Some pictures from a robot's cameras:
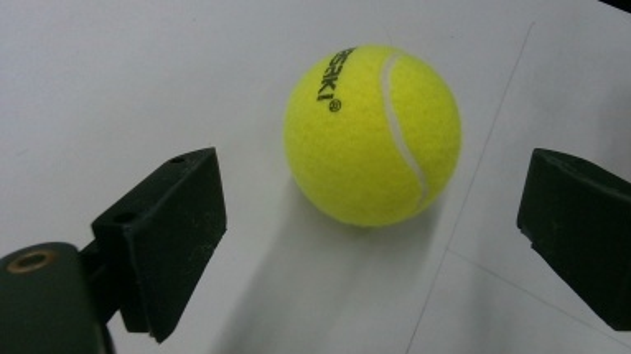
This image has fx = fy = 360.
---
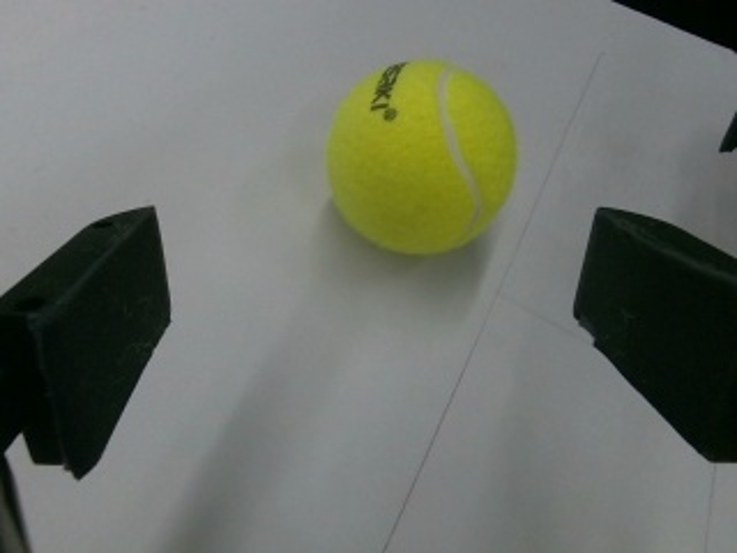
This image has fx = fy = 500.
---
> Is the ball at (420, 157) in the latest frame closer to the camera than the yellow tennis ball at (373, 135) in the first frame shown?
No.
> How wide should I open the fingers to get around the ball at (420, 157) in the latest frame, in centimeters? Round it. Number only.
6
